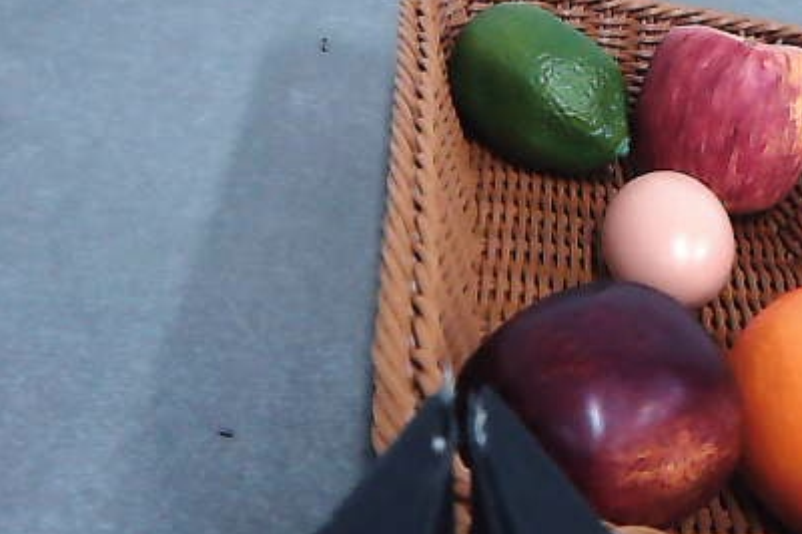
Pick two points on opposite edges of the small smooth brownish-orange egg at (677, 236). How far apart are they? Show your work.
Real size ≈ 4.3 cm
Edges: (609, 209), (732, 258)
Size in the image = √((732 − 609)² + (258 − 209)²) = 132 px
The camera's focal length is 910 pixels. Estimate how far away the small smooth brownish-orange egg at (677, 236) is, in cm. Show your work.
Distance from the camera = focal length × real size ÷ size in the image = 910 × 4.3 ÷ 132 = 29.6 cm
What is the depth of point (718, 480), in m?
0.212
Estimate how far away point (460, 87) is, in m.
0.370
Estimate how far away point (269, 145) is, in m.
0.377
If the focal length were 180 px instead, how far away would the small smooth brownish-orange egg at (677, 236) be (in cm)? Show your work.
Distance from the camera = focal length × real size ÷ size in the image = 180 × 4.3 ÷ 132 = 5.9 cm
